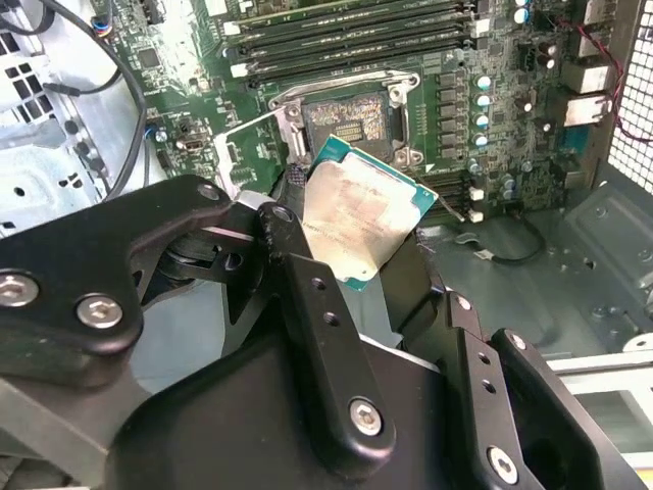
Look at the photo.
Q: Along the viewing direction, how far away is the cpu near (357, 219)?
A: 14.5 centimetres
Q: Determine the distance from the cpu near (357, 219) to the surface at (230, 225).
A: 5.3 centimetres
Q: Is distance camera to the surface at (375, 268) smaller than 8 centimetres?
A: No
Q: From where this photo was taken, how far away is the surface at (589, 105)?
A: 24.7 centimetres
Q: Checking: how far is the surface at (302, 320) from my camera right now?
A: 7.6 centimetres
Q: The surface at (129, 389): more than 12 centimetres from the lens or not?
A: No
